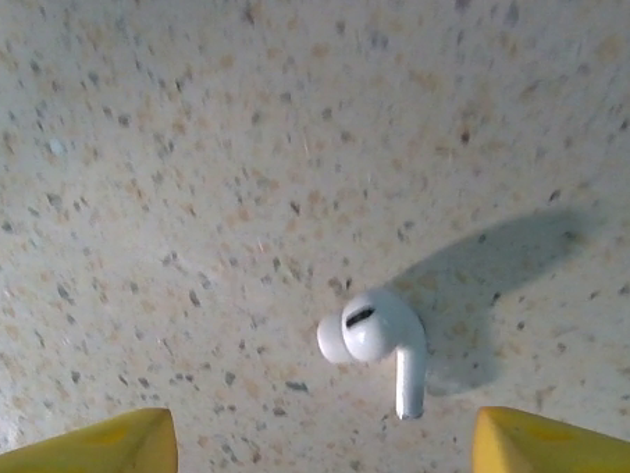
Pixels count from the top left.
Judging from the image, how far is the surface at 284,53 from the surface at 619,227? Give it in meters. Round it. 0.08 meters.
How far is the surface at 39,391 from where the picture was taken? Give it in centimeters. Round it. 16 centimeters.
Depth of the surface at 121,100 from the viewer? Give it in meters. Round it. 0.13 meters.
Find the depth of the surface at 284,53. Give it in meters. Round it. 0.12 meters.
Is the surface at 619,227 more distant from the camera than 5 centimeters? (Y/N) Y.
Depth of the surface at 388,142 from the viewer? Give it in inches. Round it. 5 inches.
